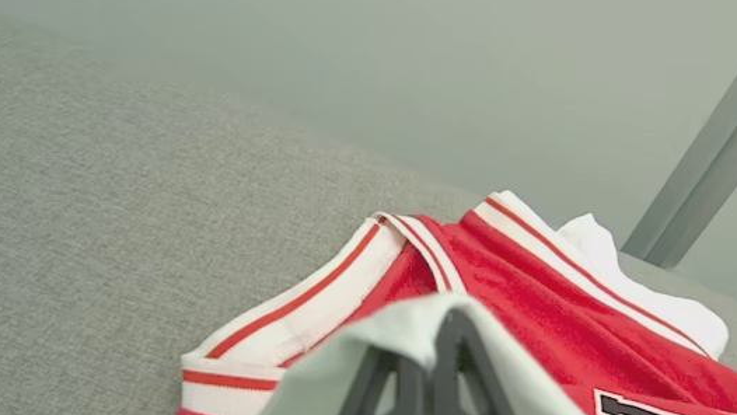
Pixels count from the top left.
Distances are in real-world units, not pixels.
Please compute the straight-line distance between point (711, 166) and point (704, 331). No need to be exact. About 0.43 metres
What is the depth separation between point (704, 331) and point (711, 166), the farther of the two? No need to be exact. About 0.37 metres
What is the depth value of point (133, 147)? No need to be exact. About 0.34 metres
